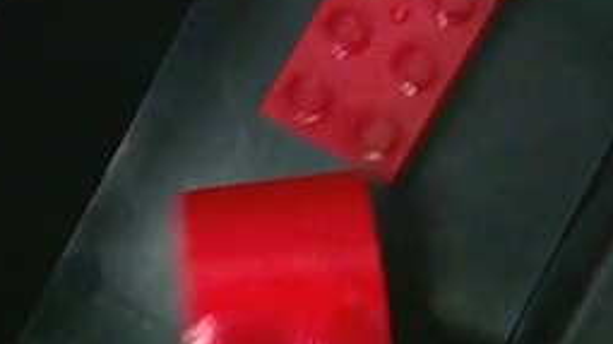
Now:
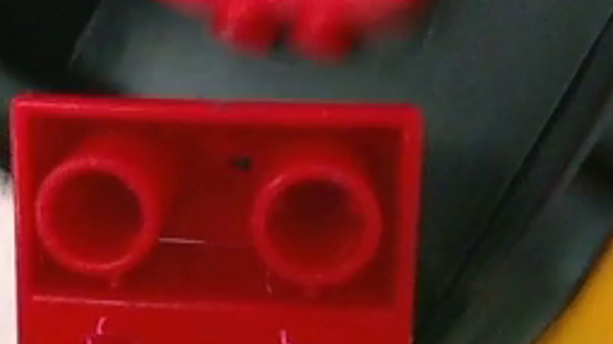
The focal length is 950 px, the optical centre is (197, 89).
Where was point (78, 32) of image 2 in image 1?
[19, 327]
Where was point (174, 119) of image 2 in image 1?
moved
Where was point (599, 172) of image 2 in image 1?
out of view
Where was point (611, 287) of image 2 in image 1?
out of view
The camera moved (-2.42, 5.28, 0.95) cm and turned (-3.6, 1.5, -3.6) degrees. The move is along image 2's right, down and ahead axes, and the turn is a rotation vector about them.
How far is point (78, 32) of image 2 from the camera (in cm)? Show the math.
Same point in image 1: (19, 327)
Lens distortion: small
Without the rotation = (19, 327) rotated by (3.6, -1.5, 3.6) degrees = (-17, 253)
Disparity in y = 253 − 32 = 221 px
Pixels from centre = 253 − 89 = 164 px
Depth = (focal length × move down − pixels from centre × move ahead) / disparity = (950 × 5.28 − 164 × 0.95) / 221 = (5016 − 155.8) / 221 = 4860.2 / 221 = 22.0 cm
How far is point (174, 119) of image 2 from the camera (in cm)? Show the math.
Same point in image 1: it moved, so can't triangulate
Depth by eye ≈ 7.2 cm
